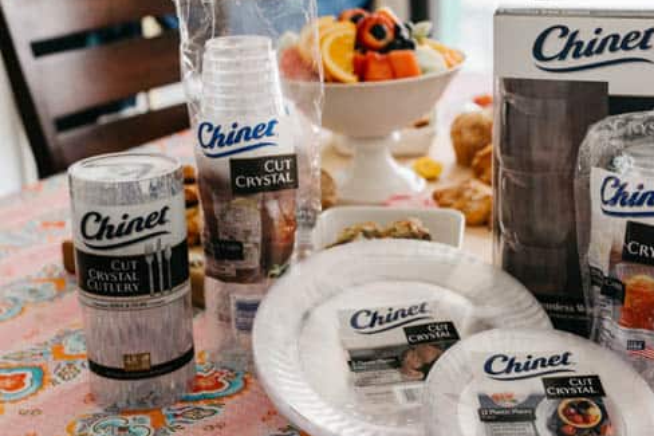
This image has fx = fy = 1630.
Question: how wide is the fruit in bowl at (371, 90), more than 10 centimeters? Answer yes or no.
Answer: yes

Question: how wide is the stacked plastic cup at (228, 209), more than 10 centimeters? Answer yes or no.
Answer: no

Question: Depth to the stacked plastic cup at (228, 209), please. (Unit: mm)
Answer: 1373 millimeters

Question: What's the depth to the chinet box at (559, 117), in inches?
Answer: 55.6 inches

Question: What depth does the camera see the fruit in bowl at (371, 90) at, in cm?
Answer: 174.3 centimeters

